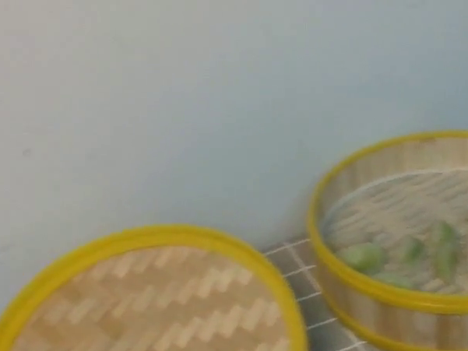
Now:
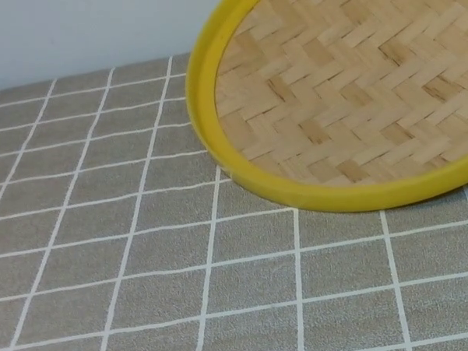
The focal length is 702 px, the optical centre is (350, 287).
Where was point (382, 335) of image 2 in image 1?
out of view
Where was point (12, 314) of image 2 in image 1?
out of view
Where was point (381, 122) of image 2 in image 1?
out of view
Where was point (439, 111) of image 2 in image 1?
out of view
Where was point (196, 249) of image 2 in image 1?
out of view
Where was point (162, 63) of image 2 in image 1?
out of view
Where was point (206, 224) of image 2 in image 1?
out of view
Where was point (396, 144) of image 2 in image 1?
out of view
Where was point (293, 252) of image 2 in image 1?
out of view
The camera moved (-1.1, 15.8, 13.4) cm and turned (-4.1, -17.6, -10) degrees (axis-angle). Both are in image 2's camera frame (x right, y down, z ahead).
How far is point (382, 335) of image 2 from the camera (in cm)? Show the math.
In image 1: out of view, so can't triangulate
Depth by eye ≈ 31.1 cm
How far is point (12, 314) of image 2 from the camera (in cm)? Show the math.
In image 1: out of view, so can't triangulate
Depth by eye ≈ 35.8 cm
